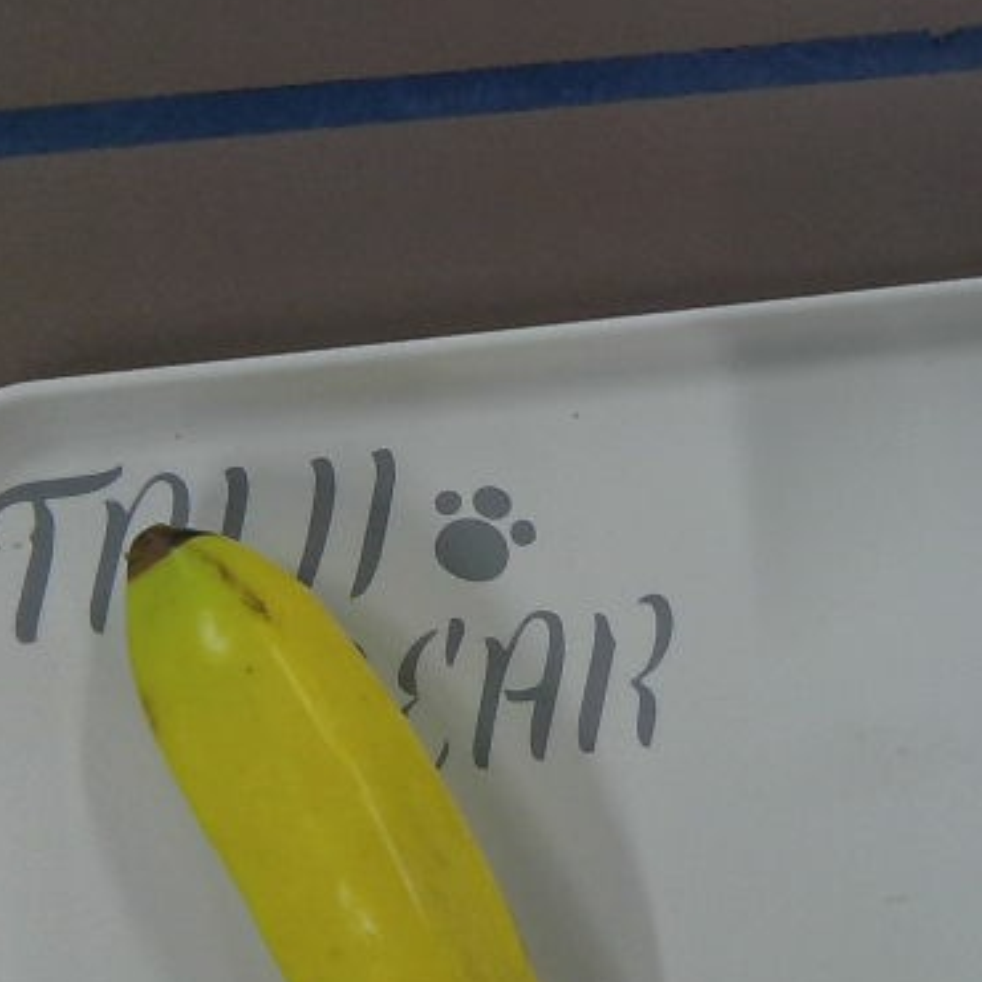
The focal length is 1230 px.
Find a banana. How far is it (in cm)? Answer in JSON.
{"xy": [301, 765], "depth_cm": 20.4}
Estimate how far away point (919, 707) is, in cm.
25.1
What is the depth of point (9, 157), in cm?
24.8
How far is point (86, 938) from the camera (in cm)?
23.0
